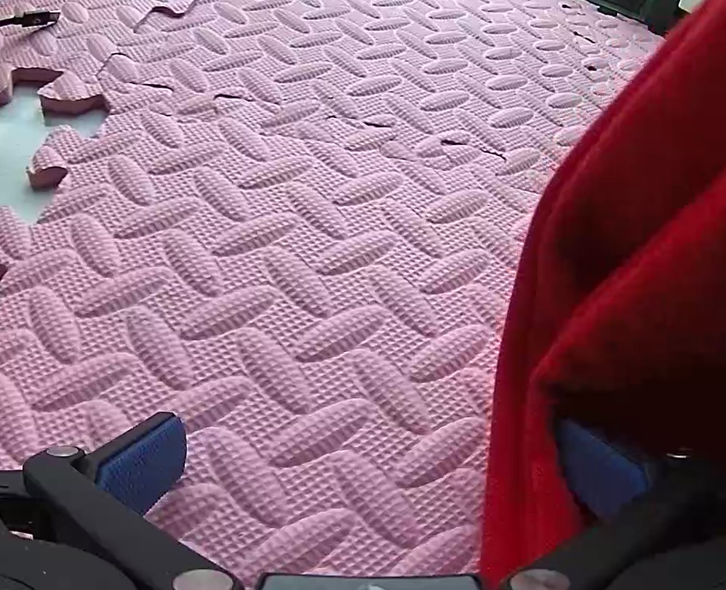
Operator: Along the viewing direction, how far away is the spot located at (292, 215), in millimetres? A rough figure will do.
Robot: 223
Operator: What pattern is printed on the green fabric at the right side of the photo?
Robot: The fabric is red and appears plain.
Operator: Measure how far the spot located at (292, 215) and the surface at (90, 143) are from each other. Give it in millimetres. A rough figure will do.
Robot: 100
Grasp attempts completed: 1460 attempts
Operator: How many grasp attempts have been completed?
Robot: 1460 attempts
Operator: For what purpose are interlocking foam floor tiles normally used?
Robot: They are normally used to provide a soft, cushioned covering for a floor.
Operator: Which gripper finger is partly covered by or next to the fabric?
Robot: The right gripper finger is next to the fabric and partly covered by it.
